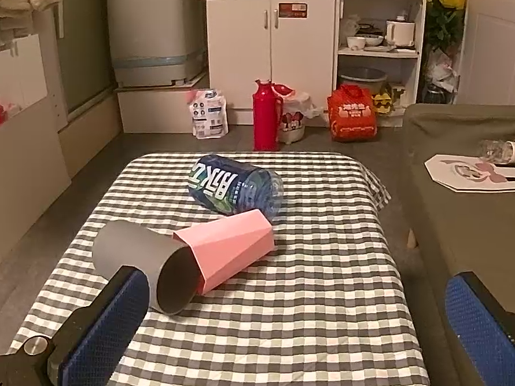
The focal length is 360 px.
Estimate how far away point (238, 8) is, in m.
1.771
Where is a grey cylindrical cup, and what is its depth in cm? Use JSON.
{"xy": [169, 263], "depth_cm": 29.4}
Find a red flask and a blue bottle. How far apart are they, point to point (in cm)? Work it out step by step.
Red flask: pixel (268, 103), depth ≈ 163.0 cm
Blue bottle: pixel (230, 187), depth ≈ 42.3 cm
Gap in the image plane ≈ 32.4 cm
Depth gap = 163.0 - 42.3 = 120.7 cm
Straight-line distance = √(gap in the image plane² + depth gap²) = √(32.4² + 120.7²) = 125.0 cm
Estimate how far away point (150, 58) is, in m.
1.791
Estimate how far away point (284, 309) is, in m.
0.330
